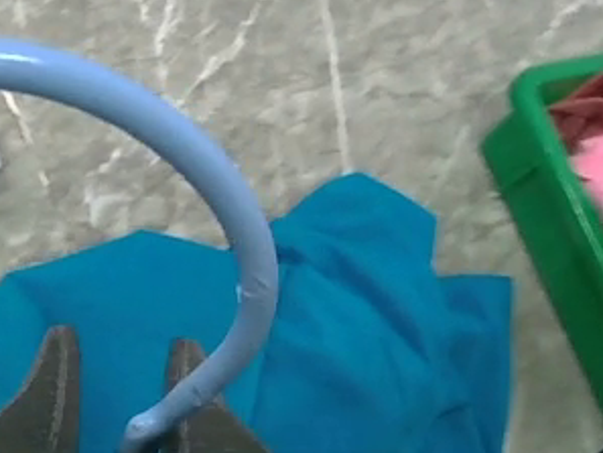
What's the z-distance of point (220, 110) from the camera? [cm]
Depth: 44.6 centimeters.
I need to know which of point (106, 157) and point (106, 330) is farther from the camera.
That's point (106, 157).
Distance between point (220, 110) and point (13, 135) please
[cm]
approx 11.6 centimeters
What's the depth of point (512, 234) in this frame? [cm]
Roughly 49.0 centimeters from the viewpoint.
